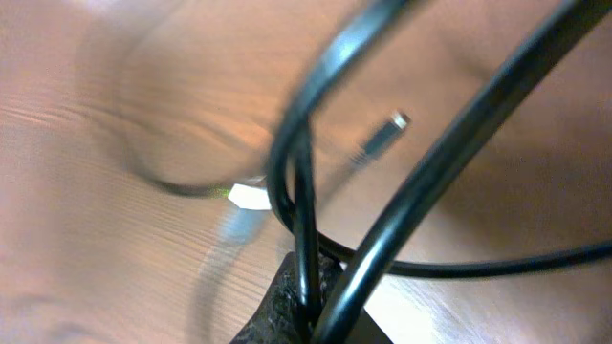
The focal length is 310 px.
(1) From this vantage point, how far off is point (x=379, y=95)?
a: 1.9 centimeters
b: 8.4 centimeters
c: 17.5 centimeters
d: 4.0 centimeters
Solution: c: 17.5 centimeters
(2) From this vantage point, how far off is point (x=582, y=187)?
a: 19.5 centimeters
b: 12.4 centimeters
Solution: b: 12.4 centimeters
(3) From this vantage point, how far off is point (x=32, y=128)?
a: 42.6 centimeters
b: 25.3 centimeters
Solution: a: 42.6 centimeters
(4) From this vantage point, how far off is point (x=187, y=236)?
a: 10.6 centimeters
b: 23.4 centimeters
Solution: b: 23.4 centimeters
(5) From this vantage point, how far off is point (x=403, y=298)?
a: 5.2 centimeters
b: 8.8 centimeters
c: 15.1 centimeters
d: 3.0 centimeters
Solution: c: 15.1 centimeters
(6) From this vantage point, how far off is point (x=97, y=149)?
a: 32.6 centimeters
b: 56.9 centimeters
Solution: a: 32.6 centimeters
(7) Checking: how far is point (x=342, y=22) from my camera right now?
a: 41.4 centimeters
b: 19.6 centimeters
c: 9.3 centimeters
Solution: b: 19.6 centimeters
(8) If you measured straight from point (x=342, y=22) to point (x=403, y=298) with a ruler, what would you get?
a: 28.7 centimeters
b: 16.5 centimeters
Solution: b: 16.5 centimeters
